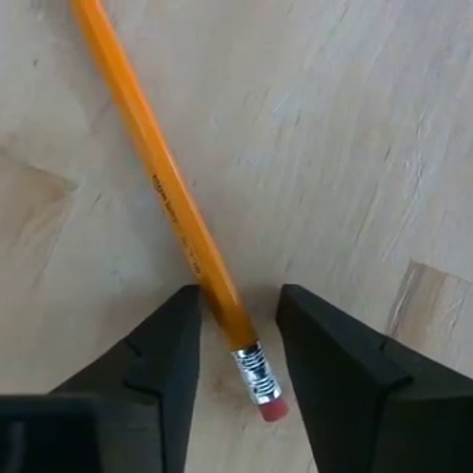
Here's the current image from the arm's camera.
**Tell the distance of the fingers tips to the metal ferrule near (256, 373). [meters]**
0.016 meters.

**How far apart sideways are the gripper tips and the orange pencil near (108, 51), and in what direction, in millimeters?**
Left: 36 millimeters.

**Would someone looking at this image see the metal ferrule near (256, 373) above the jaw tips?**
No.

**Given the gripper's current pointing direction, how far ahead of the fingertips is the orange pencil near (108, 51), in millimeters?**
19 millimeters.

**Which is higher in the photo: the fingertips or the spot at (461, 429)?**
The fingertips.

